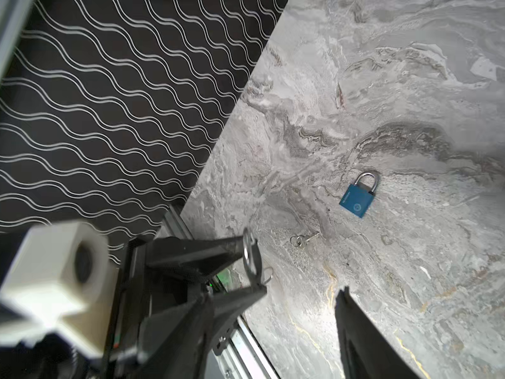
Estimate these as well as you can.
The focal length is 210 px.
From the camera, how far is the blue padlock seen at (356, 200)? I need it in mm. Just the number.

301

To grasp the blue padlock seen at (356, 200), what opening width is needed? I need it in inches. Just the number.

1.4

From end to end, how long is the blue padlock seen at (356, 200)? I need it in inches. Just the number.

2.4

